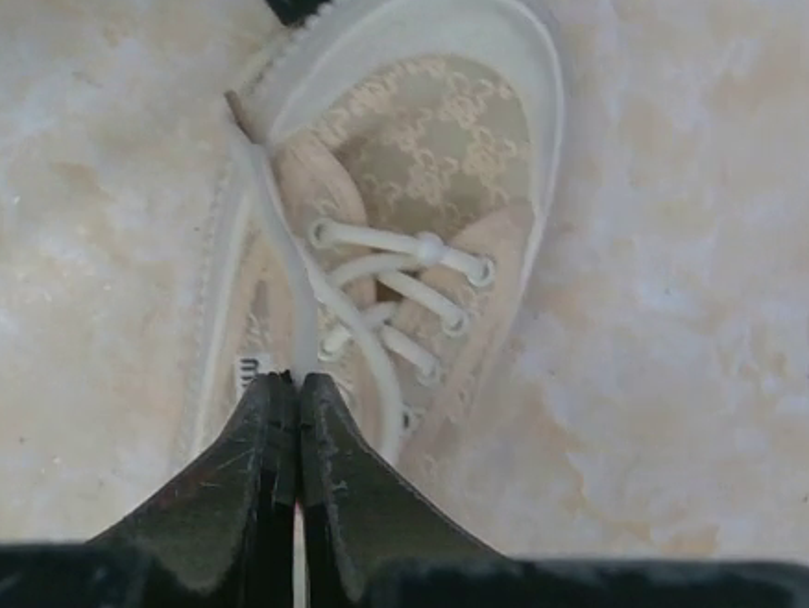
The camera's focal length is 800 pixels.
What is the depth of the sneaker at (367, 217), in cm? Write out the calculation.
True size ≈ 9.4 cm
Endpoints: (221, 194), (538, 244)
Apparent size = sqrt((538 - 221)^2 + (244 - 194)^2) = 321 px
Depth = focal length * true size / apparent size = 800 * 9.4 / 321 = 23.4 cm
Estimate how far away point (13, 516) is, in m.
0.278
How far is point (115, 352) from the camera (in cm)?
27.3
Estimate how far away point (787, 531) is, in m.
0.306
